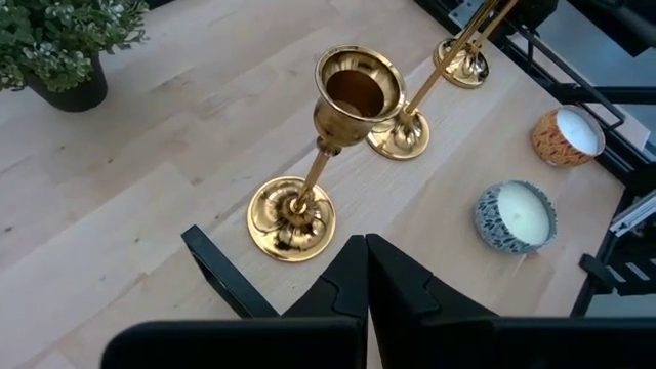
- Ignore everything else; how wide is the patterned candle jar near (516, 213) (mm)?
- Width-wise, the patterned candle jar near (516, 213) comes in at 69 millimetres.
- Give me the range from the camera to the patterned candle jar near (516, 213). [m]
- The range from the camera to the patterned candle jar near (516, 213) is 0.274 metres.
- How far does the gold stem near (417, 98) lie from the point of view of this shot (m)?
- From where the picture was taken, the gold stem near (417, 98) is about 0.273 metres away.
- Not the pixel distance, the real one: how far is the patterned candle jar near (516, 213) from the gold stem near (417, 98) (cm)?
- The 3D distance between the patterned candle jar near (516, 213) and the gold stem near (417, 98) comes to 12.6 centimetres.
